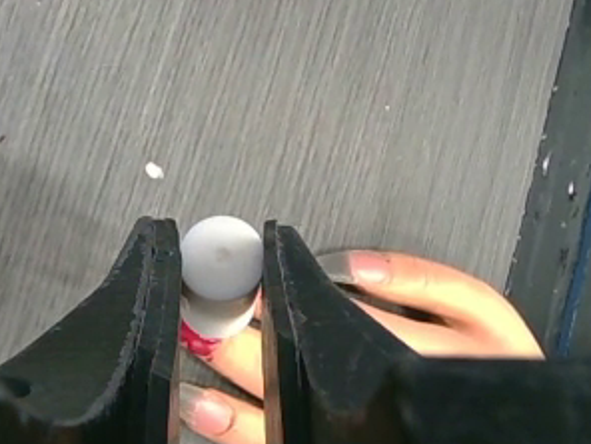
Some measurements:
Prompt: Which one is more in the foreground, the surface at (216, 195) or the surface at (102, 369)?
Response: The surface at (102, 369).

Prompt: Quick one: the surface at (412, 25) or the surface at (138, 45), which is farther out from the camera?
Response: The surface at (412, 25).

Prompt: Which is the closer of the two, the surface at (210, 153) or the surface at (376, 335)?
Response: The surface at (376, 335).

Prompt: How much distance separates the camera from the surface at (510, 75), in millimetres?
Response: Approx. 319 mm.

